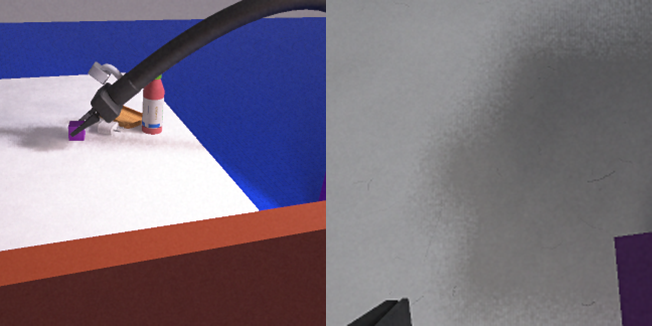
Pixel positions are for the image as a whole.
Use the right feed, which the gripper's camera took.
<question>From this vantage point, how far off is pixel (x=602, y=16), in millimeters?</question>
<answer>roughly 207 mm</answer>
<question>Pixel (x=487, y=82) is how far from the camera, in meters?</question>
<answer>roughly 0.201 m</answer>
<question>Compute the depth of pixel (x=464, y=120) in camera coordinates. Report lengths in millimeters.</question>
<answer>roughly 194 mm</answer>
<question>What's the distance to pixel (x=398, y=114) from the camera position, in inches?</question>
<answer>roughly 8.0 in</answer>
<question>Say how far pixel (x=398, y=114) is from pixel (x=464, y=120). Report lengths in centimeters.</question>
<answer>roughly 2.3 cm</answer>
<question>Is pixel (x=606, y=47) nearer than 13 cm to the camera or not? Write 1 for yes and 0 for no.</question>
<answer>0</answer>
